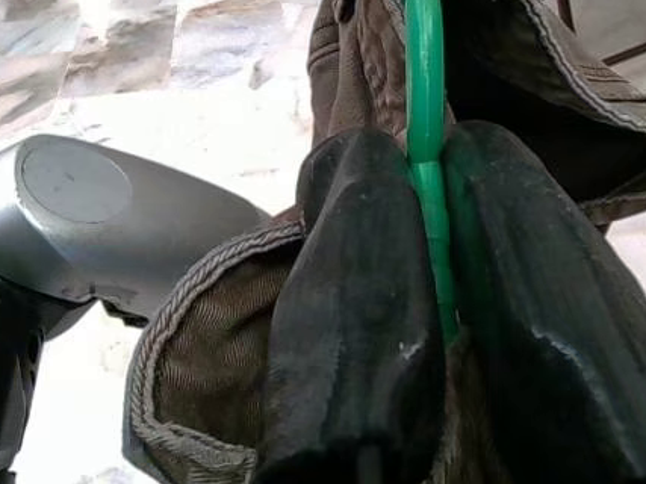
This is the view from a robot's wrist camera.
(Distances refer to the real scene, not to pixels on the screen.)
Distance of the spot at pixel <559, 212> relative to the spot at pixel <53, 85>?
approx. 162.6cm
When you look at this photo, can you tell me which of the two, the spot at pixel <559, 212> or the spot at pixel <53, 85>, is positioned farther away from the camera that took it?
the spot at pixel <53, 85>
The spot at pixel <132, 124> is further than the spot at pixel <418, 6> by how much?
approx. 124.7cm
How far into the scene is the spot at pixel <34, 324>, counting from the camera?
approx. 27.4cm
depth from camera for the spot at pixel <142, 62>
approx. 146.7cm
